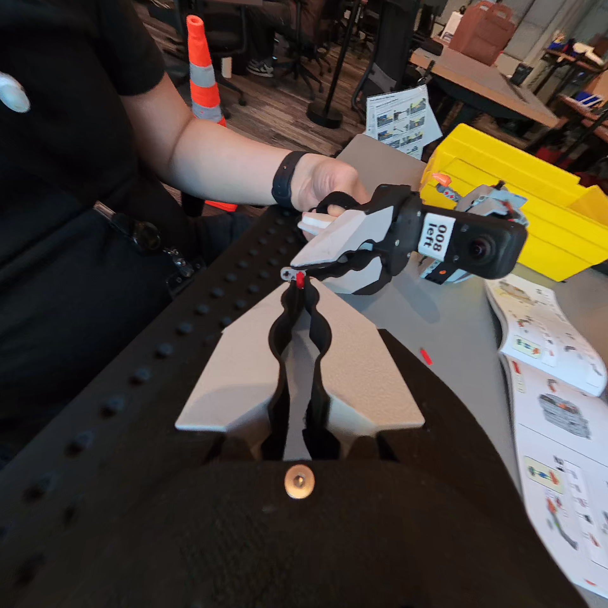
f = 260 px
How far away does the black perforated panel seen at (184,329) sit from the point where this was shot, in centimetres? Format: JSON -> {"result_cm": 19.8}
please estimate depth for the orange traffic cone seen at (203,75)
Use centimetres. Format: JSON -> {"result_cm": 92.8}
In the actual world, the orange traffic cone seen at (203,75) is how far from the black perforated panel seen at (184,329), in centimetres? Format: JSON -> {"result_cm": 115.3}
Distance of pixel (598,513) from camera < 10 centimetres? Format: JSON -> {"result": false}
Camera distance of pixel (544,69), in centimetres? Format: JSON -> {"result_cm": 443.9}
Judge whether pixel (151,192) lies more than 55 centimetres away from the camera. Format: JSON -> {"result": false}
